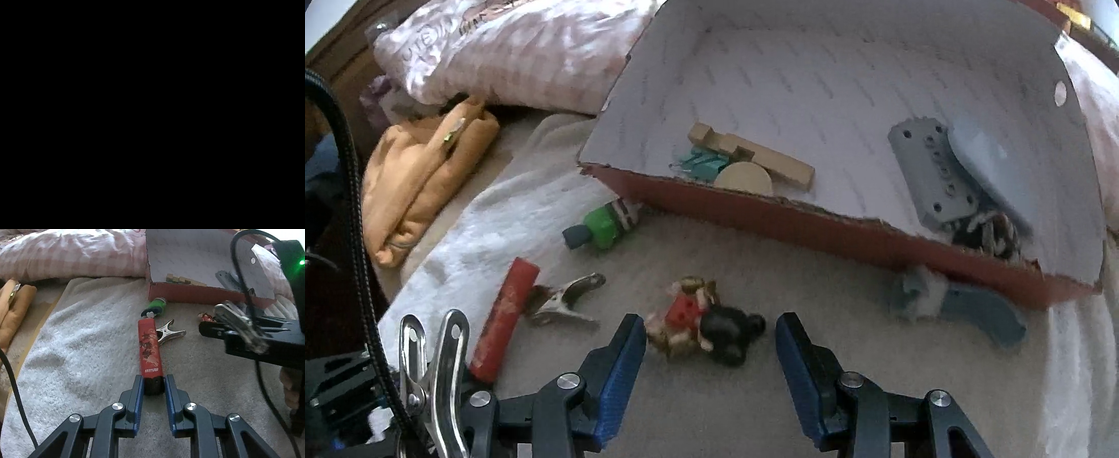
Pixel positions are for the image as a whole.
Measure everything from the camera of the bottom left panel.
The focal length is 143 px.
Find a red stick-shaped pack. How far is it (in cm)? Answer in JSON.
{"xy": [150, 349], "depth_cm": 14.0}
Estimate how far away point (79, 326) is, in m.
0.177
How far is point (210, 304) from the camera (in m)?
0.232
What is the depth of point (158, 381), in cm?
12.3
